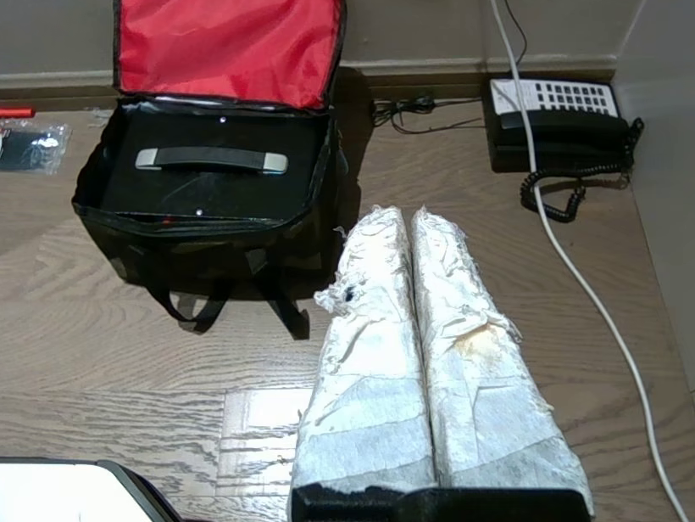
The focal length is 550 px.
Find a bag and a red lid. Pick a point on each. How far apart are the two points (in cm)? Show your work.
Bag: at (205, 200), depth: about 68.1 cm
Red lid: at (227, 28), depth: about 74.0 cm
Difference across the image: about 24.2 cm
Depth difference = 74.0 - 68.1 = 5.9 cm
Straight-line distance = sqrt(difference across the image^2 + depth difference^2) = sqrt(24.2^2 + 5.9^2) = 24.9 cm
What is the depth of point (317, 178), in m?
0.665
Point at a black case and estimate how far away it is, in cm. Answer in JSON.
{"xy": [190, 253], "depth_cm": 67.4}
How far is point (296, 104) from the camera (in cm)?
73.8
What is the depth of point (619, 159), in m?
0.827
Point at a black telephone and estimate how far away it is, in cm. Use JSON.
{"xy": [585, 138], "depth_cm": 82.2}
